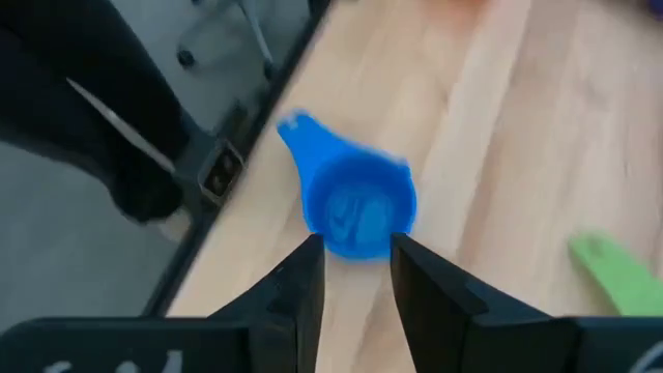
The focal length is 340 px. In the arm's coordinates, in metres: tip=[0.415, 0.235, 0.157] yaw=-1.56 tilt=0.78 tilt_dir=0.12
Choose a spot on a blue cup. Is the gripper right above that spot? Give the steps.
Blue cup: pixel (357, 187)
Going straight down, the gripper lands at: (363, 298)
Offset right in the picture ~ -0.001 m
Offset up in the picture ~ 0.088 m
Picture right, in the arm's axes = (cos(yaw), sin(yaw)) = (cos(-1.56), sin(-1.56)) = (0.011, -1.000)
Picture up, in the arm's axes = (-sin(yaw), cos(yaw)) = (1.000, 0.011)
Move = offset right * picture right + offset up * picture up = -0.001 * (0.011, -1.000) + 0.088 * (1.000, 0.011) = (0.088, 0.002) m
Target = tip + move = (0.415, 0.235) + (0.088, 0.002) = (0.503, 0.237) m
Length of the move = sqrt(0.088**2 + 0.002**2) = 0.088 m
Lined up (within 0.02 m)? 0.088 >= 0.02, so no
